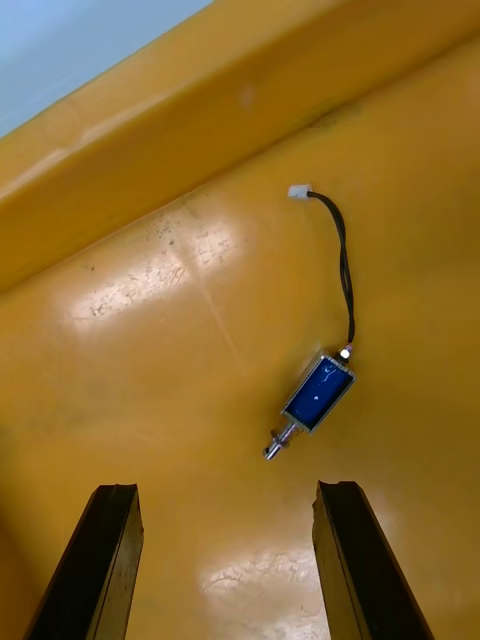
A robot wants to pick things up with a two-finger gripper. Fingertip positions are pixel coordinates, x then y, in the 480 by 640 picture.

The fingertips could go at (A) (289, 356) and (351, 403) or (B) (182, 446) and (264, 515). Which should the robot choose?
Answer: A

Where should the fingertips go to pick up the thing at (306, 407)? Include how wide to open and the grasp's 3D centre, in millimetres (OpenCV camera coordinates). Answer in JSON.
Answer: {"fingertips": [[267, 374], [342, 427]], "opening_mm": 38, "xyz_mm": [31, 38, 164]}

